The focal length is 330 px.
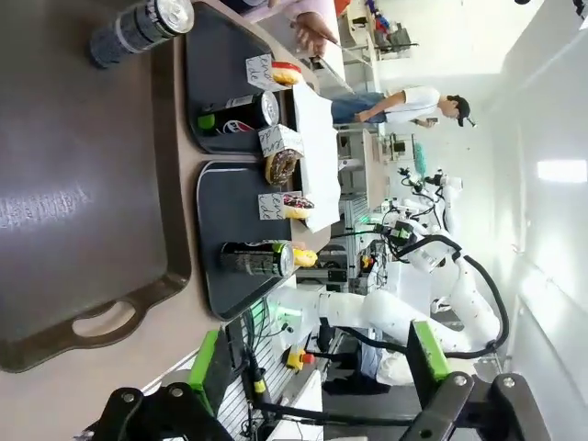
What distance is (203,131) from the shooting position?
0.487 meters

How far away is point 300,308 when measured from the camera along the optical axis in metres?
1.108

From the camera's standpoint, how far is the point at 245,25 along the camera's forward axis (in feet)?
2.006

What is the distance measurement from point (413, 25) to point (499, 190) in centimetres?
272.0

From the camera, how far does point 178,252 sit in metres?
0.420

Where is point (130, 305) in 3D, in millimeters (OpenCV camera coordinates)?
(-187, 91, 341)

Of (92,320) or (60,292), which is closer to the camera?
(60,292)

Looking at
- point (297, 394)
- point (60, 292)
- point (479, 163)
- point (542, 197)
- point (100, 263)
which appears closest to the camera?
point (60, 292)

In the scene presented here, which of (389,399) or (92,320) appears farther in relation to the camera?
(389,399)

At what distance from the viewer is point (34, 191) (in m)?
0.237

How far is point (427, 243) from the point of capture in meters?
1.106

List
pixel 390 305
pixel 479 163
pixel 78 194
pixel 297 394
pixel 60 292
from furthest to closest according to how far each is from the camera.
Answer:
1. pixel 479 163
2. pixel 297 394
3. pixel 390 305
4. pixel 78 194
5. pixel 60 292

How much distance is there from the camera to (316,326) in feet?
3.682

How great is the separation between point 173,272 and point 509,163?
4.765 m

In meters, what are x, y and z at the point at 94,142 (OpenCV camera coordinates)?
(-0.212, -0.087, 0.302)

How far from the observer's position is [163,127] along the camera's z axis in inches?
15.41

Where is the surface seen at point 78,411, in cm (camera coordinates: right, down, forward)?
(-23.3, 20.1, 26.6)

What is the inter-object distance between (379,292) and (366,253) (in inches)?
75.74

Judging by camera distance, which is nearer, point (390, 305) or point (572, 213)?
point (390, 305)

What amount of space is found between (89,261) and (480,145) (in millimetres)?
5092

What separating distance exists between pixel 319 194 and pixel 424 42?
437.2 centimetres

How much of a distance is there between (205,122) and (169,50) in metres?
0.127

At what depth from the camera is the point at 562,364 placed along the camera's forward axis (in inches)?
94.94
